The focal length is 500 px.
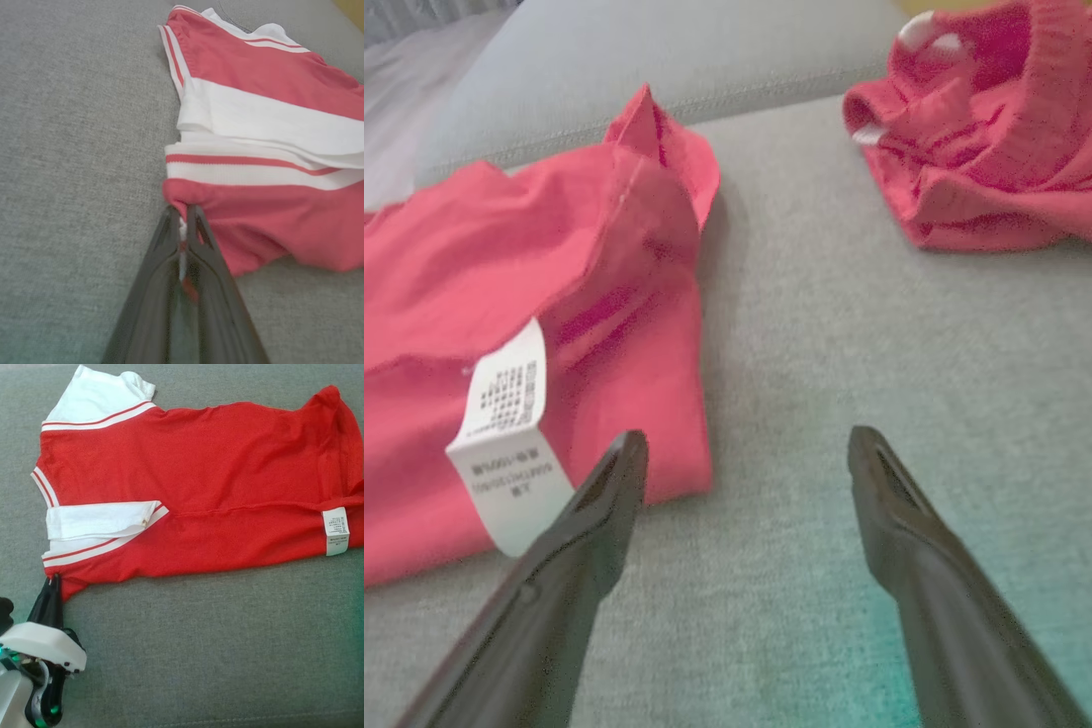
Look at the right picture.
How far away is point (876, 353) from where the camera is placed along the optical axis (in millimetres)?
157

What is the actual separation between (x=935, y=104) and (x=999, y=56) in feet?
0.180

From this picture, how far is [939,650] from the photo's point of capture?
6.2 cm

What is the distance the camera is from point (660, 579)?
0.121 meters

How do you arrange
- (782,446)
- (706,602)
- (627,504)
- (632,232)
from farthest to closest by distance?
1. (632,232)
2. (782,446)
3. (706,602)
4. (627,504)

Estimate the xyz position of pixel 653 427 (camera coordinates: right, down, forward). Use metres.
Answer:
(-0.020, 0.018, 0.135)

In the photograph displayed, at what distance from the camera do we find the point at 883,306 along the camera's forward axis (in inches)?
6.73

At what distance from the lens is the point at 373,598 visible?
130mm

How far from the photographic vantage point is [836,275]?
0.186m

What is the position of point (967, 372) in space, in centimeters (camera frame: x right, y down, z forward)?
(7.2, 0.3, 14.7)

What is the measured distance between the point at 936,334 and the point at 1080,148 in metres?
0.087

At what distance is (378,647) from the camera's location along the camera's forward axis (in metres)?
0.121

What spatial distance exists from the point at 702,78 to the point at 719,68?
0.062ft

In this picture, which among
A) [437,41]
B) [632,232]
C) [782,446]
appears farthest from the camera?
[437,41]

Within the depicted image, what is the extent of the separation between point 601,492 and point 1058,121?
188 millimetres

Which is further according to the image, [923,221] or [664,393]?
[923,221]

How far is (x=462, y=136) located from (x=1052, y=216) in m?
0.518

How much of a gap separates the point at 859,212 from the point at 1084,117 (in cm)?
8.3

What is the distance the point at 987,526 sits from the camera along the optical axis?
0.117m

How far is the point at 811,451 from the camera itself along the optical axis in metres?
0.137

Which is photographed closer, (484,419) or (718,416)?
(484,419)

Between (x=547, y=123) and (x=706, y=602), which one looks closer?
(x=706, y=602)

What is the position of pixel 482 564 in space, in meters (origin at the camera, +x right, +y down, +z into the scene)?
(-0.067, 0.054, 0.131)
